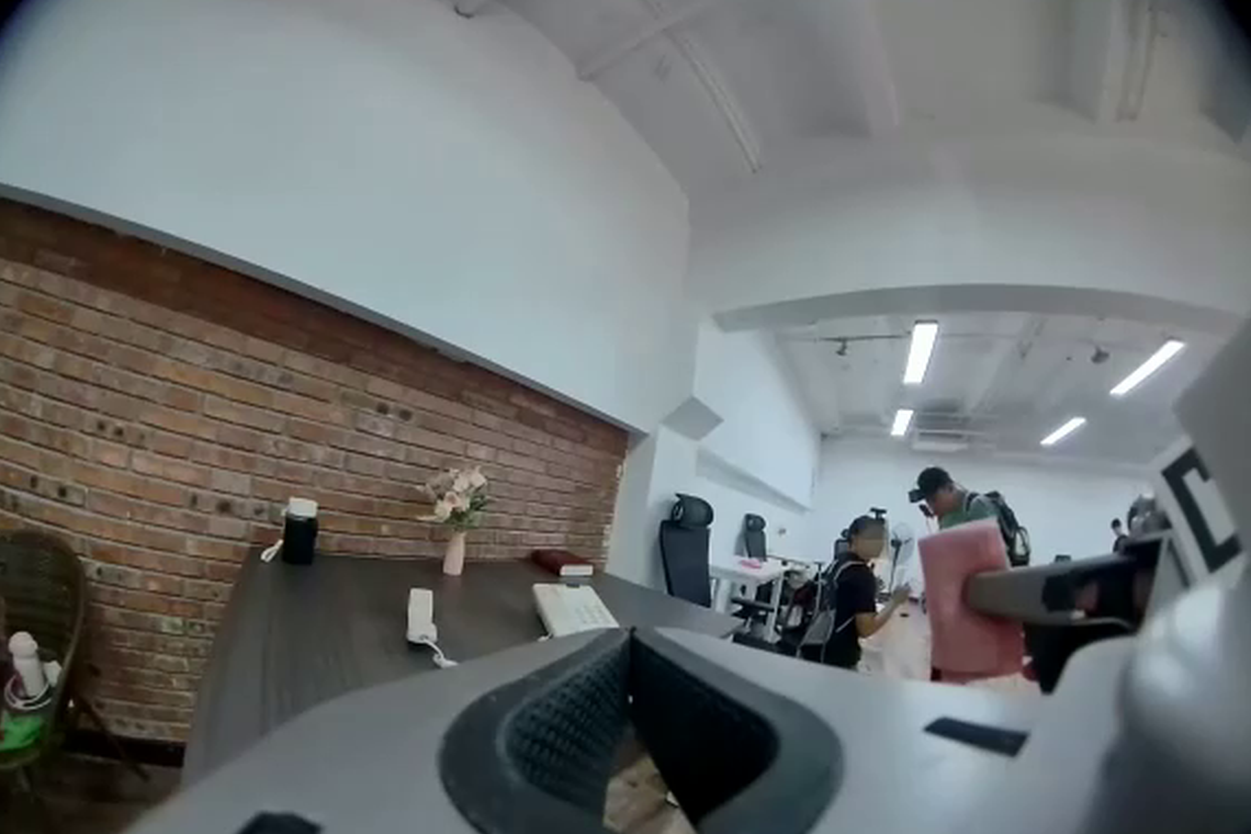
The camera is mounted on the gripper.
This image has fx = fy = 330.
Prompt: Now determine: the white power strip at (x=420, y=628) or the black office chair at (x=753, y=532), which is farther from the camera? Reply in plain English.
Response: For the white power strip at (x=420, y=628) versus the black office chair at (x=753, y=532), the deeper object is the black office chair.

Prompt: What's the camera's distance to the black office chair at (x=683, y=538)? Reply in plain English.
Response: The estimated depth of the black office chair at (x=683, y=538) from the camera is 63.6 inches.

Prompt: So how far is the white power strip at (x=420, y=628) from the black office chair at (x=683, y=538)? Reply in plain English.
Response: The 3D distance between the white power strip at (x=420, y=628) and the black office chair at (x=683, y=538) comes to 51.7 inches.

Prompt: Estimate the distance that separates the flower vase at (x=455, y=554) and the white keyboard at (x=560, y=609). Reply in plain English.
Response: Taking depth into account, the flower vase at (x=455, y=554) and the white keyboard at (x=560, y=609) are 16.5 inches apart.

